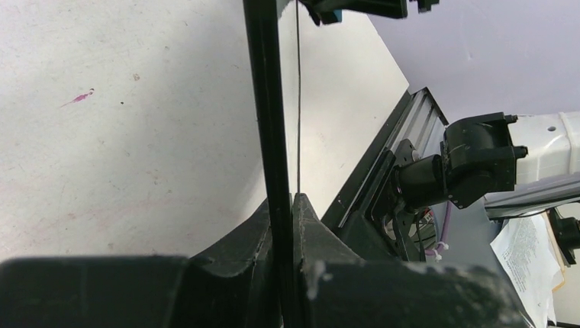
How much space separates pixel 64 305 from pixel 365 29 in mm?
611

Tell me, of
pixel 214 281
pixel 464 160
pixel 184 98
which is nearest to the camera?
pixel 214 281

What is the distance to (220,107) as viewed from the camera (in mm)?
291

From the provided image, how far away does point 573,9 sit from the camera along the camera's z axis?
19.02 inches

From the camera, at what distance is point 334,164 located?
37.7 centimetres

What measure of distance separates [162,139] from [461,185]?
12.08 inches

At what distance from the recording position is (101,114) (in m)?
0.221

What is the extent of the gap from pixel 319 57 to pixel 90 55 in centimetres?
27.5

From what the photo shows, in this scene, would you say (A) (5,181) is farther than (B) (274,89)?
Yes

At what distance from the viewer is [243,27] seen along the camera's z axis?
347 mm

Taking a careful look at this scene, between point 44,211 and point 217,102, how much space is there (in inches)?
6.00

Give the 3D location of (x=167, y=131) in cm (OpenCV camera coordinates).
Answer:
(-9.1, -2.4, 24.9)

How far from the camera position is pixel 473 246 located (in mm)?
571

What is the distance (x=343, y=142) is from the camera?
403 mm

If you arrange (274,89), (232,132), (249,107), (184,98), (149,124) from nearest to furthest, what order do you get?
(274,89) < (149,124) < (184,98) < (232,132) < (249,107)

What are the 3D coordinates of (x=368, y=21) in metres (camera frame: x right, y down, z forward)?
(0.142, -0.257, 0.588)

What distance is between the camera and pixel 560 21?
0.498 meters

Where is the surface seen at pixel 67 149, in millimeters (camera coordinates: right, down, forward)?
(-134, -9, 201)

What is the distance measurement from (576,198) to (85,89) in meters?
0.769

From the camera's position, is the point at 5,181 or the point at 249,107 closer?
the point at 5,181

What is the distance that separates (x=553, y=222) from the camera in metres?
1.159

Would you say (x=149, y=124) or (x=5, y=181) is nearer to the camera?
(x=5, y=181)

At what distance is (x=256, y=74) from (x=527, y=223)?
0.957 meters
